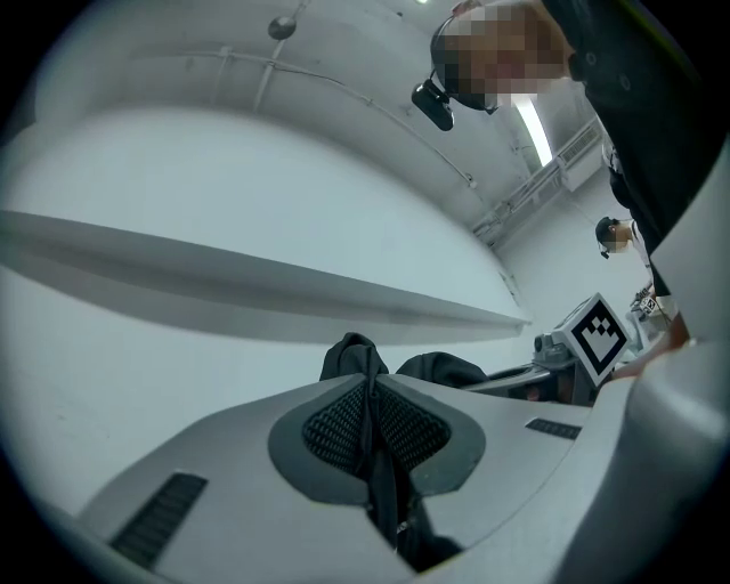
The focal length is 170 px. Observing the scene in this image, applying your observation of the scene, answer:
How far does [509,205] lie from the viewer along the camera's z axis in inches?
77.91

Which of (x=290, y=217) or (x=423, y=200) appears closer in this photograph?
(x=290, y=217)

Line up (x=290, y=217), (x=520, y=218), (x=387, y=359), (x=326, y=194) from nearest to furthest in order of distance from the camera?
1. (x=290, y=217)
2. (x=387, y=359)
3. (x=326, y=194)
4. (x=520, y=218)

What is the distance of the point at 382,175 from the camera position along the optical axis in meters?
1.308

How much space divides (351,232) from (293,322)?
1.184 feet

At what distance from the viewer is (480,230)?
7.774 feet

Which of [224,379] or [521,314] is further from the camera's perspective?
[521,314]

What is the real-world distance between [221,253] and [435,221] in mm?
1451

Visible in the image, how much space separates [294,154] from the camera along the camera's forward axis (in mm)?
720

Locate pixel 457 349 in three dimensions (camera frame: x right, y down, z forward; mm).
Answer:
(472, 303, 808)

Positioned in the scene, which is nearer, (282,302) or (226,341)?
(226,341)

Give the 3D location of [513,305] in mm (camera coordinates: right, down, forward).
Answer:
(1654, 155, 1591)

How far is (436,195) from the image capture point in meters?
1.887

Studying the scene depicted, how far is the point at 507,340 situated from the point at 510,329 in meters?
0.343

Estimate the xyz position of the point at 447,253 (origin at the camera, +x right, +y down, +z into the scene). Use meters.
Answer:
(0.531, -0.248, 1.058)

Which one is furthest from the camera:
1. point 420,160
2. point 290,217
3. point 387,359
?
point 420,160

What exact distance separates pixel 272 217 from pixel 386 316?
20.34 inches

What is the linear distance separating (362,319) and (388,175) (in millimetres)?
1456

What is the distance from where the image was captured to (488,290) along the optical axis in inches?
47.45

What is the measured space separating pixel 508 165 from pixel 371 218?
2475mm

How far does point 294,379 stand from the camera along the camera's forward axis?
1.274 feet

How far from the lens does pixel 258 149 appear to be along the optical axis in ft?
1.900

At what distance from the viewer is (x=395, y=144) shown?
53.26 inches
